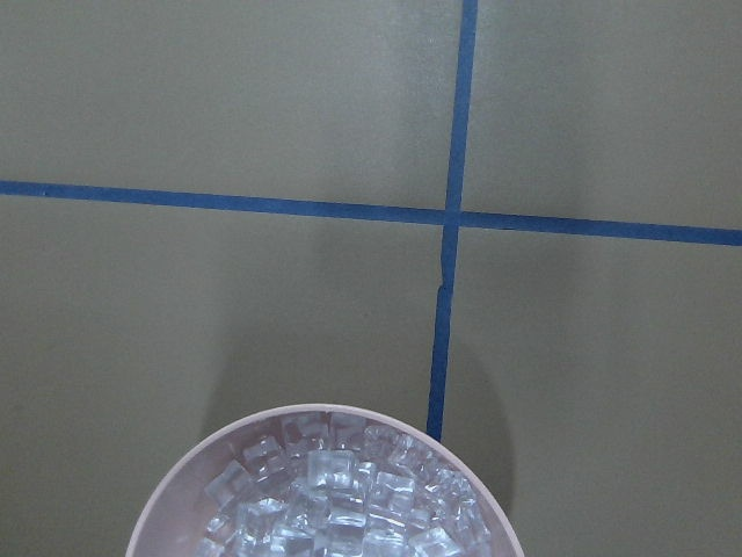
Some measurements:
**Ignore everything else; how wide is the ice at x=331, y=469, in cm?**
2.5 centimetres

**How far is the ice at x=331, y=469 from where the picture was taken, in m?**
0.284 metres

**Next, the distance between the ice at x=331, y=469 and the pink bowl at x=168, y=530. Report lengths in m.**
0.093 metres

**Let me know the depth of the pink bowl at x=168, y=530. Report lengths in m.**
0.286 metres

